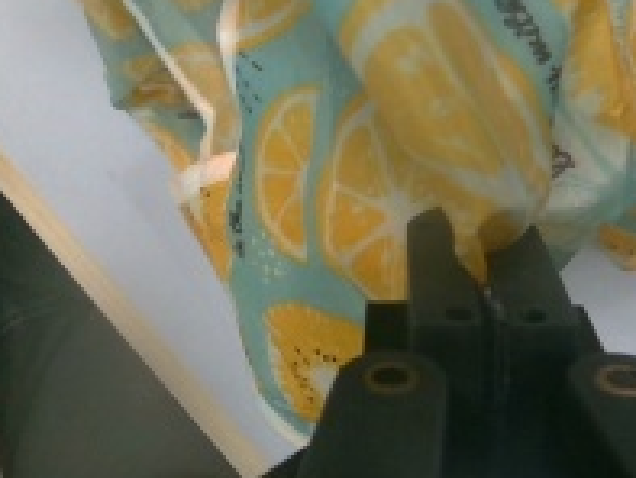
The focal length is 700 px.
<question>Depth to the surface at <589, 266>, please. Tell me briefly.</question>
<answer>The estimated depth of the surface at <589, 266> from the camera is 302 millimeters.</answer>
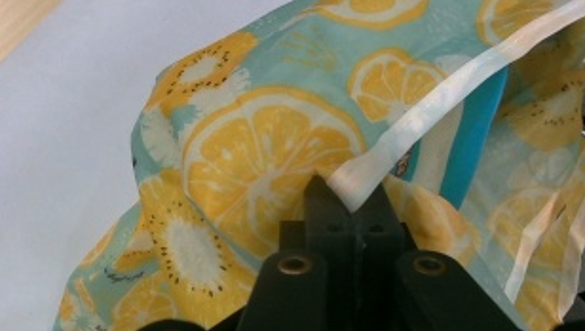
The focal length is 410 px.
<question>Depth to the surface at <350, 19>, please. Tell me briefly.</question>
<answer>The estimated depth of the surface at <350, 19> from the camera is 116 millimeters.</answer>
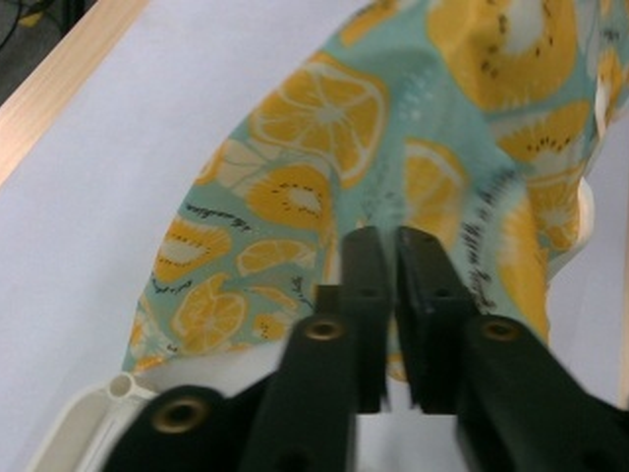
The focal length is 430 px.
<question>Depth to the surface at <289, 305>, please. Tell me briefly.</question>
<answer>The estimated depth of the surface at <289, 305> from the camera is 259 millimeters.</answer>
